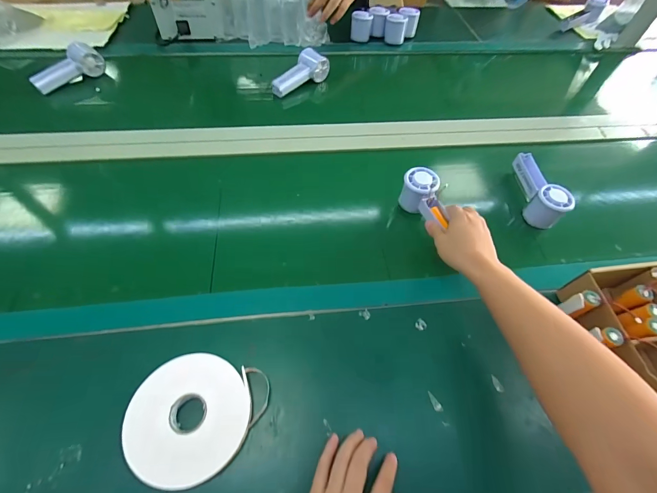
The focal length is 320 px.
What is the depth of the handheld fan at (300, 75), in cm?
74.3
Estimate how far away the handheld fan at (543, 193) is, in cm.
57.8
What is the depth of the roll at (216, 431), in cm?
37.5
